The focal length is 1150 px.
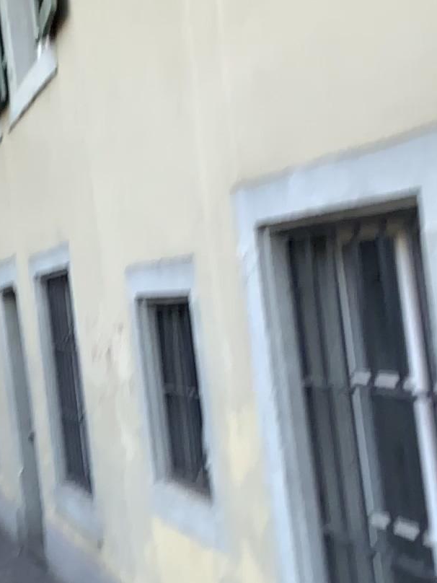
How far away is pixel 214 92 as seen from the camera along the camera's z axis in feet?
11.5

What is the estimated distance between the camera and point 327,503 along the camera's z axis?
333 cm

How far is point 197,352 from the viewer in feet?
13.1

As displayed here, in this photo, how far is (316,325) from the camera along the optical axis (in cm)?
334

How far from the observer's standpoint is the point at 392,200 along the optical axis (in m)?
2.80

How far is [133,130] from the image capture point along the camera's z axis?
4516 mm

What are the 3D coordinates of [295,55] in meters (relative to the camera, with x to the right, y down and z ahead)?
(0.19, -0.59, 2.88)

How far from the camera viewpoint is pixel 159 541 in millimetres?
4849

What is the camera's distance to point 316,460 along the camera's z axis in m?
3.36

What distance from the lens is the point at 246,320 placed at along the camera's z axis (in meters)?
3.49
